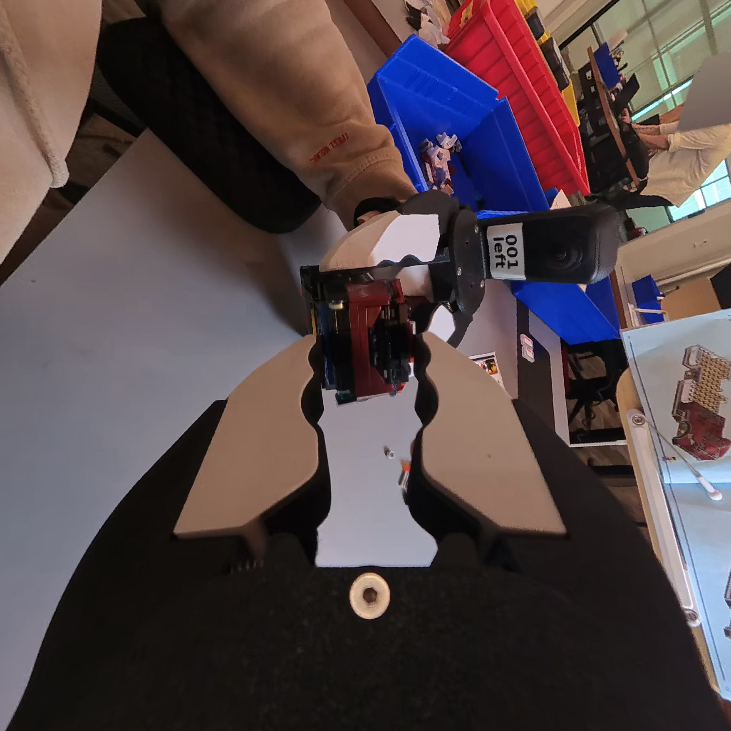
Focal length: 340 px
Can you estimate how far the point at [466, 9] is from the grey table at [100, 307]? In centimetres, please. -> ~84.8 cm
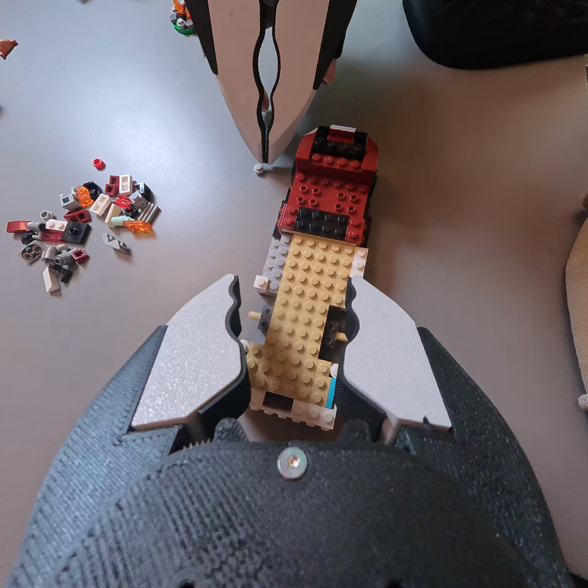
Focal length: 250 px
Can you estimate how far the small grey stud at [260, 168] is from the point at [207, 13]? In centimetres, please. -> ~8.1 cm
